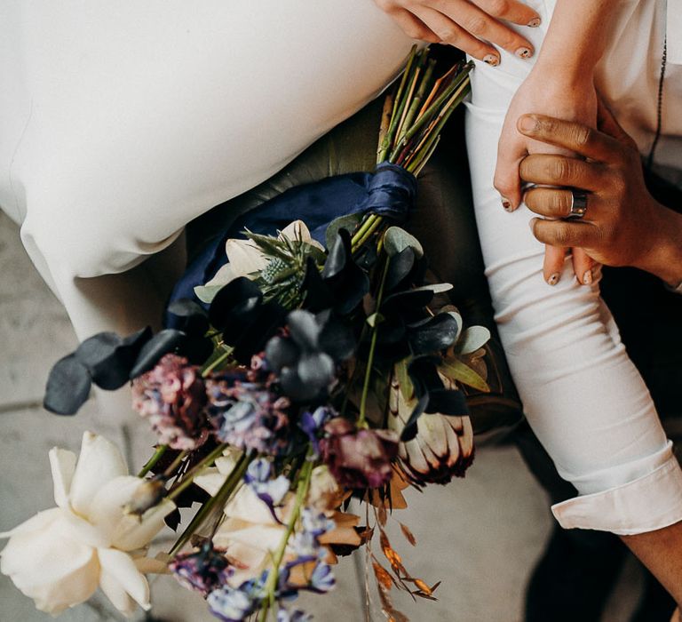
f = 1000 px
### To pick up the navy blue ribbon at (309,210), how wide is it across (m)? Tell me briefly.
0.056 metres wide.

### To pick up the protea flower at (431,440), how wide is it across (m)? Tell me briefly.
0.057 metres wide.

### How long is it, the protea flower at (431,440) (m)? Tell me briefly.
About 0.080 metres, I think.

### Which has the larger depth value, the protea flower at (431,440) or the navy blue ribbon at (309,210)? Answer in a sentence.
The navy blue ribbon is further.

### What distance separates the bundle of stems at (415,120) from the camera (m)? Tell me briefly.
Around 0.900 metres.

